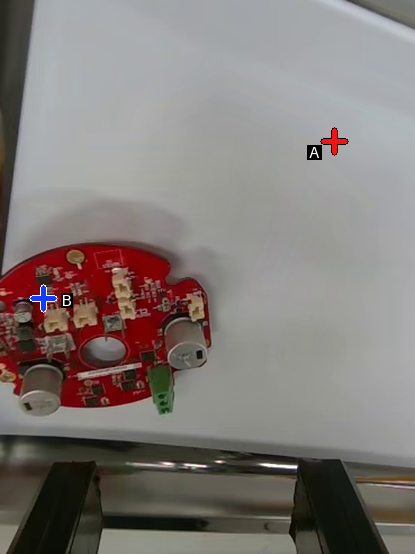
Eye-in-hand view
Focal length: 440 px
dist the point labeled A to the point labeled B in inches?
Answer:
I'd say 4.9 inches.
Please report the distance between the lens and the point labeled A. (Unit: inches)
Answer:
The point labeled A sits about 6.6 inches away.
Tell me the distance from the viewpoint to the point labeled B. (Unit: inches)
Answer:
That's 6.4 inches.
